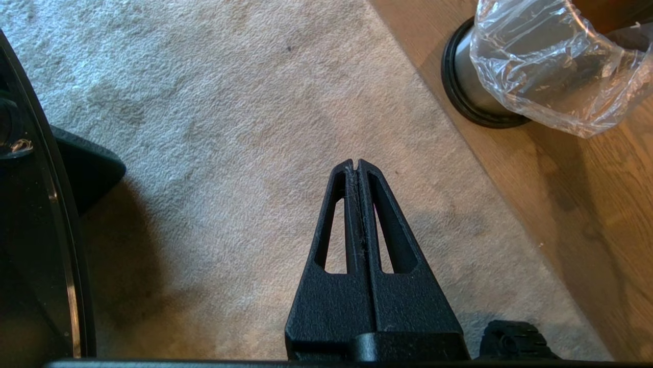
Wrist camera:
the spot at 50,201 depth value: 0.214 meters
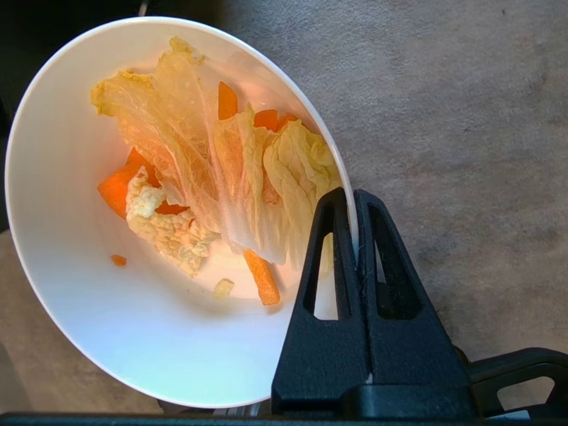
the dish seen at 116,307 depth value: 0.160 meters
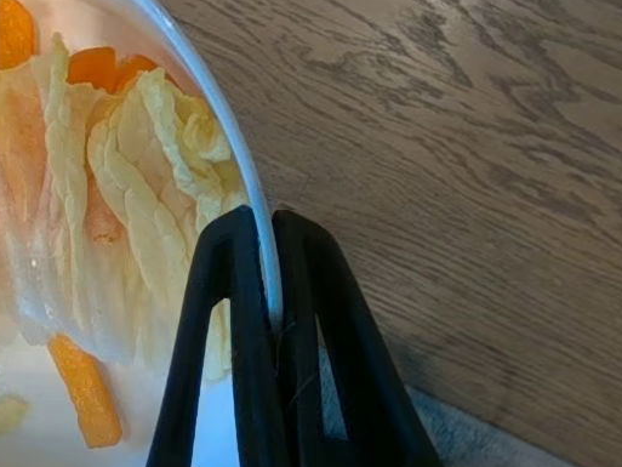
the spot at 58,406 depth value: 0.156 meters
